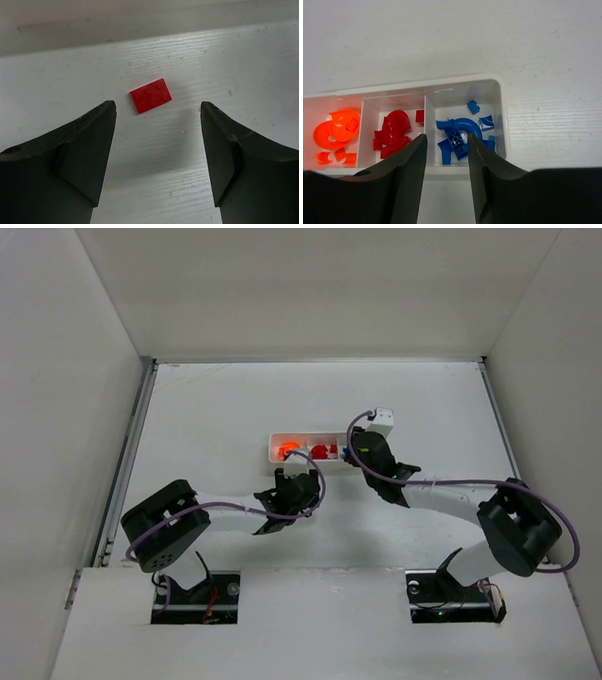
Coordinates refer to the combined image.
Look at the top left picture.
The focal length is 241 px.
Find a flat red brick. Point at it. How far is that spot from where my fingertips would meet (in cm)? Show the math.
Where the fingertips would meet: pixel (161, 106), depth ≈ 14.9 cm
Flat red brick: pixel (151, 95), depth ≈ 15.6 cm
Forward = object depth - fingertip depth = 15.6 - 14.9 = 0.7 cm
Right of the fingertips ≈ -0.7 cm
Down from the fingertips ≈ -0.6 cm
Total distance = sqrt(forward^2 + right^2 + down^2) = sqrt(0.7^2 + (-0.7)^2 + (-0.6)^2) = 1.2 cm
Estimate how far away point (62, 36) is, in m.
0.157
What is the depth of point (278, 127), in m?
0.179
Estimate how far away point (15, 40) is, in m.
0.152
